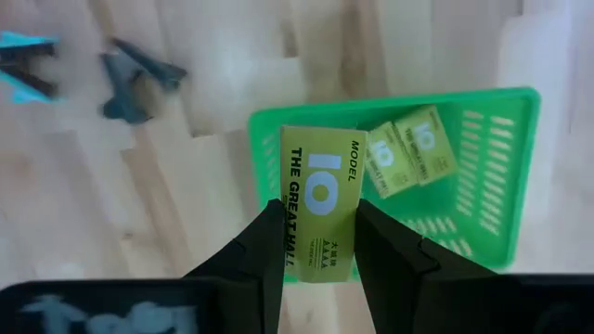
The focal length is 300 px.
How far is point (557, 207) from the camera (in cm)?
23.2
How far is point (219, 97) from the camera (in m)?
0.210
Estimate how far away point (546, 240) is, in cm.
24.1
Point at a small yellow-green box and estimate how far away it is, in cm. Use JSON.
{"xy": [318, 227], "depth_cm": 9.3}
